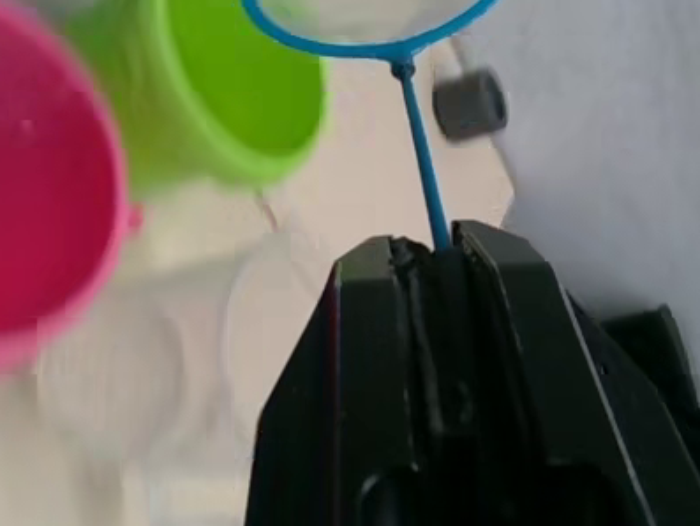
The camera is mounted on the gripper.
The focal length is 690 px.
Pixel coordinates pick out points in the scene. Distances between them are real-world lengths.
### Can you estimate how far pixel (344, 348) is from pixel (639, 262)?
About 31.0 inches.

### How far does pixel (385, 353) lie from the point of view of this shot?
I'd say 2.6 inches.

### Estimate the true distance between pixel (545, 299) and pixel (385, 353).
That's roughly 0.7 inches.

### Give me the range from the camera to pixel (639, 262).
30.7 inches or so.

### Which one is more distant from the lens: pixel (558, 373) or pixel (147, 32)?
Pixel (147, 32) is further away.

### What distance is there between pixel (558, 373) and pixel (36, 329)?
It comes to 7.8 inches.

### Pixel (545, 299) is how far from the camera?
Looks like 2.7 inches.

